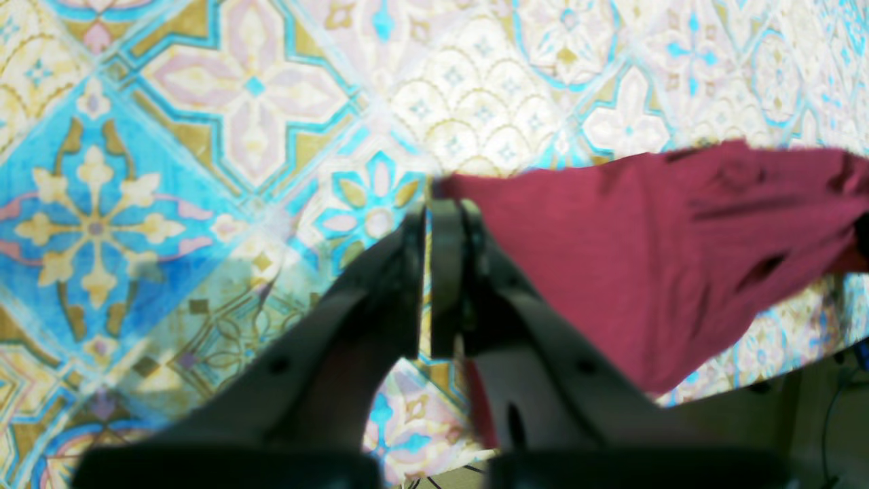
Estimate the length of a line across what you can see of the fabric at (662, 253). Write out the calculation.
Actual size ≈ 17.4 cm
Opposite edges: (651, 154), (678, 384)
Size in the image = √((678 − 651)² + (384 − 154)²) = 232 px
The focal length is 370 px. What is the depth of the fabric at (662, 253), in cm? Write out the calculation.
Distance from the camera = focal length × actual size / size in the image = 370 × 17.4 / 232 = 27.7 cm
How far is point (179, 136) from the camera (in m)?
0.164
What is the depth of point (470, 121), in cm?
21.8
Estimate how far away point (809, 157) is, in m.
0.345
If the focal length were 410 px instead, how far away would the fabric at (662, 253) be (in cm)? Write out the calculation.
Distance from the camera = focal length × actual size / size in the image = 410 × 17.4 / 232 = 30.7 cm
